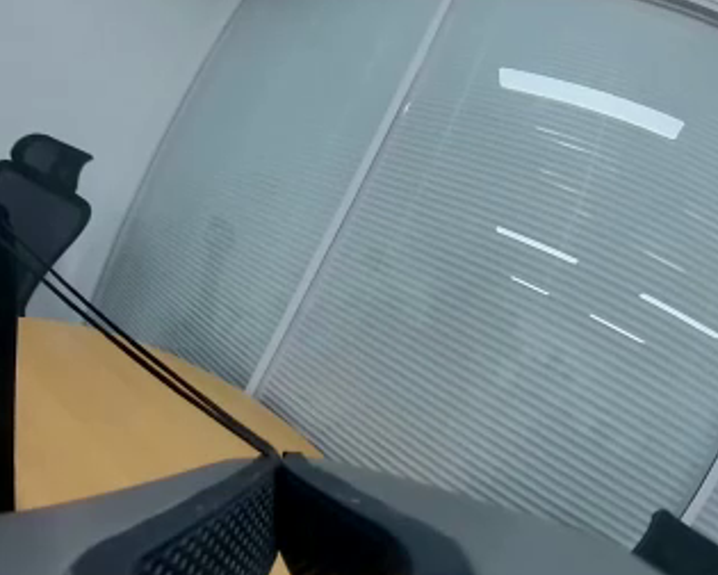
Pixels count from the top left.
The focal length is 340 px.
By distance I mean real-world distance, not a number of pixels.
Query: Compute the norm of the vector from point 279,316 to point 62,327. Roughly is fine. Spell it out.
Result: Five hundred seventy millimetres
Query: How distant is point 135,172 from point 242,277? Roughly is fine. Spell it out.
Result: Eight hundred ninety-three millimetres
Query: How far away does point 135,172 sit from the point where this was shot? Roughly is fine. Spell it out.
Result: One thousand three hundred thirty-one millimetres
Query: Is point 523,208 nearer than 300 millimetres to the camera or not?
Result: No
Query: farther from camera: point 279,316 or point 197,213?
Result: Point 197,213
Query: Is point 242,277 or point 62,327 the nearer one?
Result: Point 62,327
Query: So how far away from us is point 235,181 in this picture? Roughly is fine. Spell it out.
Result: One thousand one hundred eight millimetres
